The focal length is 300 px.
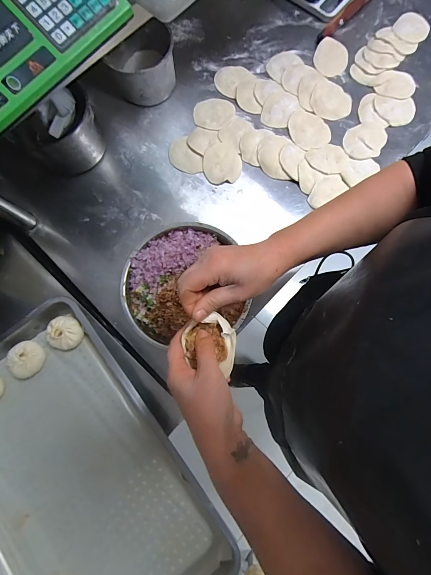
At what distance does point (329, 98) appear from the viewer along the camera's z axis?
0.692 meters

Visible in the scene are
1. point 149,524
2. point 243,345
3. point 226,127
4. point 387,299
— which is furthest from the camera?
point 243,345

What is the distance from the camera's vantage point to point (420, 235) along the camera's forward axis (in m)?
0.235

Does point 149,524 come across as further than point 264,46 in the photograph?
No

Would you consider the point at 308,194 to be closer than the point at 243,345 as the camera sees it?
Yes

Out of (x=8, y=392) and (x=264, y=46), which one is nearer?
(x=8, y=392)

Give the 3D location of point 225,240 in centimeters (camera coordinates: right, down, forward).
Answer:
(2.0, -9.2, 57.8)

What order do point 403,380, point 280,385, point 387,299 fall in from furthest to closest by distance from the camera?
point 280,385
point 387,299
point 403,380

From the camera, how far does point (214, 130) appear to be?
2.301 ft

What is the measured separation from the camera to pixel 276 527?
11.26 inches

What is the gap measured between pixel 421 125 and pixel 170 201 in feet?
2.047

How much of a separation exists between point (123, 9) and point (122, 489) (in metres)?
0.806

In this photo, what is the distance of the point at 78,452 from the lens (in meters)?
0.598

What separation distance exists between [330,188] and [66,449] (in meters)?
0.764

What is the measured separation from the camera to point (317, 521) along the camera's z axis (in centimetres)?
30.7

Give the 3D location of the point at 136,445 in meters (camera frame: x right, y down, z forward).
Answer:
(-0.149, 0.298, 0.587)

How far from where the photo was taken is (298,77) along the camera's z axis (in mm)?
705

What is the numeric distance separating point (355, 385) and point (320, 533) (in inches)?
6.50

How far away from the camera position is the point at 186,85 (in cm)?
73.8

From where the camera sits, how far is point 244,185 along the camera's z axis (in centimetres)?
67.6

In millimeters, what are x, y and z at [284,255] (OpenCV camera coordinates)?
(79, -37, 337)

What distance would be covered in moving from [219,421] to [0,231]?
0.664m

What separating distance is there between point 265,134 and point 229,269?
51.9 cm
